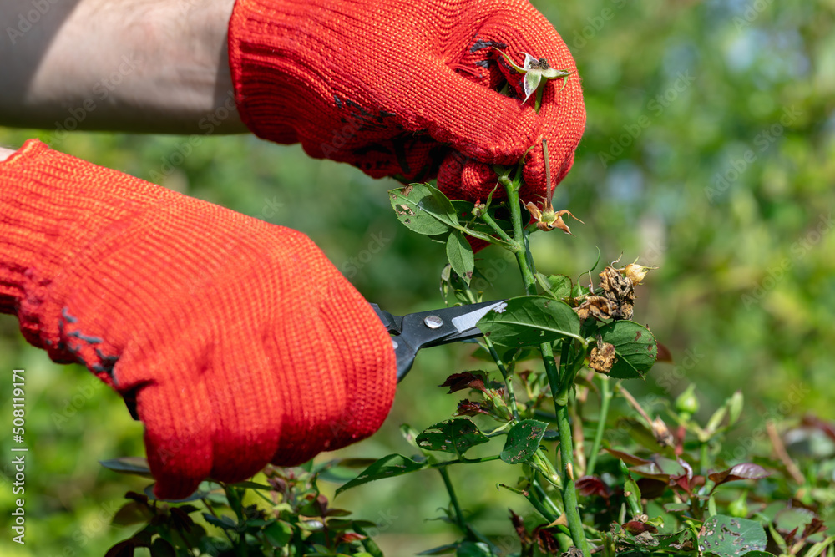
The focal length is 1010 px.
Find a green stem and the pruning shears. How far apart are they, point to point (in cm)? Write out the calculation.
Green stem: at (500, 367), depth: about 48.6 cm
Pruning shears: at (432, 328), depth: about 47.9 cm
Gap across the image: about 3.8 cm
Depth gap = 48.6 - 47.9 = 0.7 cm
Straight-line distance = sqrt(gap across the image^2 + depth gap^2) = sqrt(3.8^2 + 0.7^2) = 3.9 cm
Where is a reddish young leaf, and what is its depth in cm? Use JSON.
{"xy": [740, 473], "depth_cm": 49.9}
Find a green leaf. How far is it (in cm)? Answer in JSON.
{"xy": [530, 321], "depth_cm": 42.6}
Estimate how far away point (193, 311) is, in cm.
43.2
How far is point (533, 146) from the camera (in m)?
0.50
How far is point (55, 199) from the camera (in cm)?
47.5
